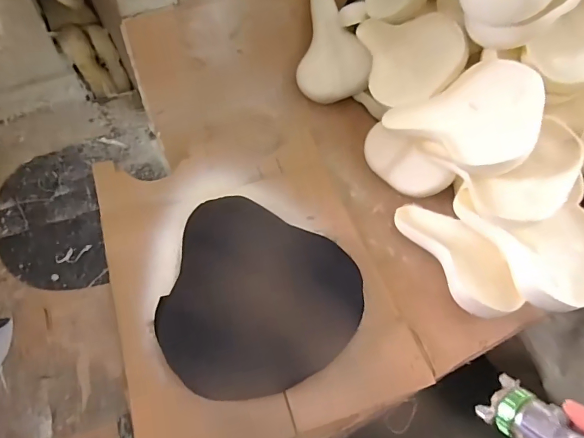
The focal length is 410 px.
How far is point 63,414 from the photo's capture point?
0.64 m

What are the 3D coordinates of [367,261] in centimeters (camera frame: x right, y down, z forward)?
(14.3, 8.2, 80.7)

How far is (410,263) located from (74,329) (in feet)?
2.06

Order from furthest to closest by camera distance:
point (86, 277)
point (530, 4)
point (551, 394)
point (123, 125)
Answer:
point (551, 394), point (123, 125), point (86, 277), point (530, 4)

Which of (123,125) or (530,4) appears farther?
(123,125)

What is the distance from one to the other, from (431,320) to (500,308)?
0.371ft

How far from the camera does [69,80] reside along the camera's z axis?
936 mm

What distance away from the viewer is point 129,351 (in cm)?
68.3

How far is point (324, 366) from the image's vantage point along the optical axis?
70.6 cm

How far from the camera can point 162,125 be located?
2.995 ft

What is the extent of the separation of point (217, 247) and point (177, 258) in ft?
0.27

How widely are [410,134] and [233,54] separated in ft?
1.49

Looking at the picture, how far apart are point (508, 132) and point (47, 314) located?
0.85 meters

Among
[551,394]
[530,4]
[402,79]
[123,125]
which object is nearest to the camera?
[530,4]

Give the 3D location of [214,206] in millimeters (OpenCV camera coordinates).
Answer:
(-156, -25, 807)

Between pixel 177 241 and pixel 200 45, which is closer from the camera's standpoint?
pixel 177 241

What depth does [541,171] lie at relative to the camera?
2.396ft

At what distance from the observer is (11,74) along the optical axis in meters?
0.89

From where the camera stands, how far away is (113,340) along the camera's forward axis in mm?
689

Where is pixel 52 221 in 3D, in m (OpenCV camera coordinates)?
(-0.487, 0.004, 0.799)

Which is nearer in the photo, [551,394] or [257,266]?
[257,266]

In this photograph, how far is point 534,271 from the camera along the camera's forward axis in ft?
2.44

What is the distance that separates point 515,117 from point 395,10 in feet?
1.21
